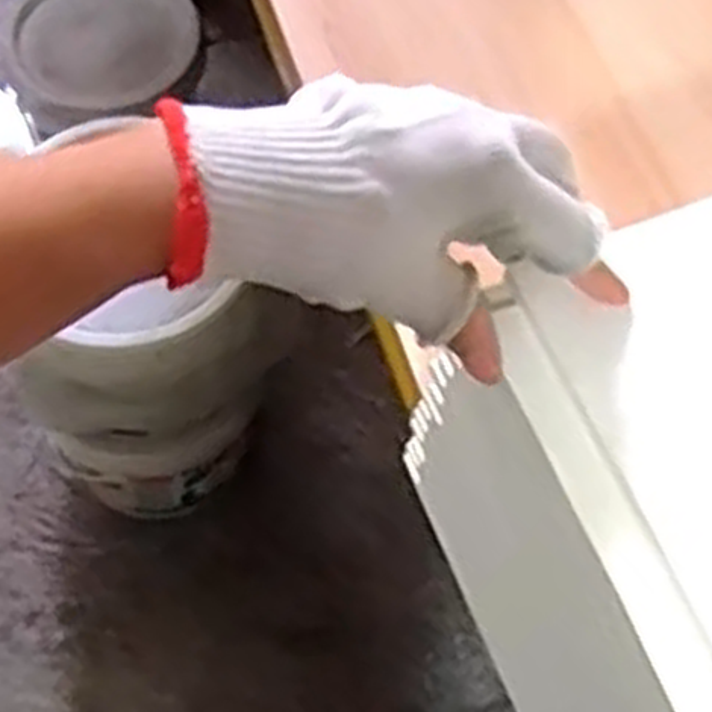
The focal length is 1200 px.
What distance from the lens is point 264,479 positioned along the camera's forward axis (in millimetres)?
1459

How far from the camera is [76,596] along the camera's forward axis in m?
1.388

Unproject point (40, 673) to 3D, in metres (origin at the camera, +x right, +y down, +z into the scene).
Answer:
(-0.340, 0.336, 1.350)

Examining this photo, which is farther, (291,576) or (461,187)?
(291,576)

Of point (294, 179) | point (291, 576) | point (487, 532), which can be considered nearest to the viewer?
point (294, 179)

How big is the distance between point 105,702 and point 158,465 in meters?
0.279

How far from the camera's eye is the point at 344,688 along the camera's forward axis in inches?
53.65

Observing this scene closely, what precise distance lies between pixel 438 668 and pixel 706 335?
3.306 ft

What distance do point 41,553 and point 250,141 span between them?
1137 millimetres

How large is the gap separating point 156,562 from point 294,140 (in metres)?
1.118

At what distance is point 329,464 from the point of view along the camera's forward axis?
145.7cm

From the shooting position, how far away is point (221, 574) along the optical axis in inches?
55.85

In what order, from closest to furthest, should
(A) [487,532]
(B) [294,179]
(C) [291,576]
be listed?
1. (B) [294,179]
2. (A) [487,532]
3. (C) [291,576]

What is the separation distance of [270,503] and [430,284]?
108.9 cm

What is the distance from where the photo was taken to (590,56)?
0.756 meters

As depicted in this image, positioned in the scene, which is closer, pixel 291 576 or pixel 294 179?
pixel 294 179

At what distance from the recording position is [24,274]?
1.164 feet

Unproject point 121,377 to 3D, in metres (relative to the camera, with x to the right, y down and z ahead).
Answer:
(-0.201, 0.017, 1.041)

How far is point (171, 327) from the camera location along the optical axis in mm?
1025

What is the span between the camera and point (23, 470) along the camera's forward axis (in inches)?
57.14

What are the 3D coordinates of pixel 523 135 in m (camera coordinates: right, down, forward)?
(0.056, -0.073, 0.393)

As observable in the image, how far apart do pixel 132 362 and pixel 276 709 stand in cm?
49.8
